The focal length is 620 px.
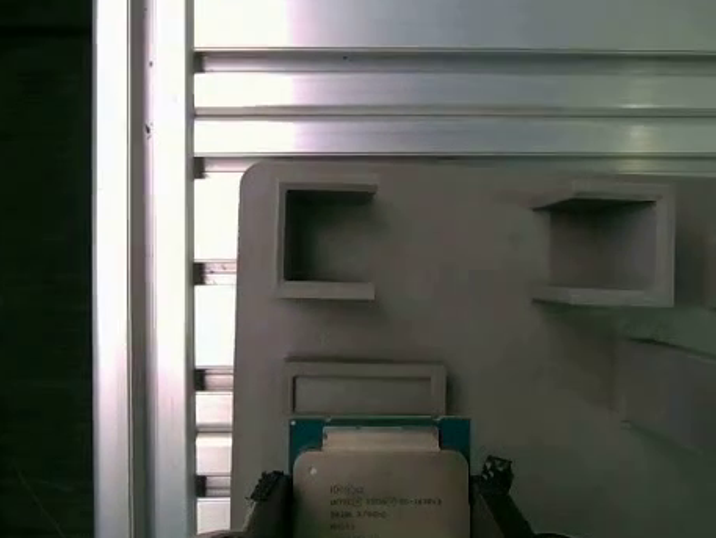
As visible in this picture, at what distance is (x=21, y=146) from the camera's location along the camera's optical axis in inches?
40.74

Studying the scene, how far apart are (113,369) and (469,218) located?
144 mm

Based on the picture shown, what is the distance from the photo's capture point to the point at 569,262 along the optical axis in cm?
23.3

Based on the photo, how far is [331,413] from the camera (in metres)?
0.216

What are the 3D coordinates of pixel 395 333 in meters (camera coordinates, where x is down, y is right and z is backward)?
(0.024, 0.014, -0.231)

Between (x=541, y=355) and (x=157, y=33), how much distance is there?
0.618 feet

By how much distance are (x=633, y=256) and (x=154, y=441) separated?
0.609ft

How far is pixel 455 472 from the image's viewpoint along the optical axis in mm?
153

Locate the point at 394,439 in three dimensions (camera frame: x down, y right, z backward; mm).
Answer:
(43, 9, -158)

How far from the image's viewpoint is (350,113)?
237 millimetres

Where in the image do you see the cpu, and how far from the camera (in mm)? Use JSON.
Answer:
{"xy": [378, 529], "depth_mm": 152}

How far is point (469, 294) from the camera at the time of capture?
23.2 cm

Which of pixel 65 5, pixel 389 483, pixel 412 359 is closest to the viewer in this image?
pixel 389 483

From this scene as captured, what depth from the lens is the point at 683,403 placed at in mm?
195

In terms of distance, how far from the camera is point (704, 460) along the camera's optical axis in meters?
0.238

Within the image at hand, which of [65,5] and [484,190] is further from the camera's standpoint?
[65,5]

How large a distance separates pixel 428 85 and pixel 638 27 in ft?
0.279

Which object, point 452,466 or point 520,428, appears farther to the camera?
point 520,428
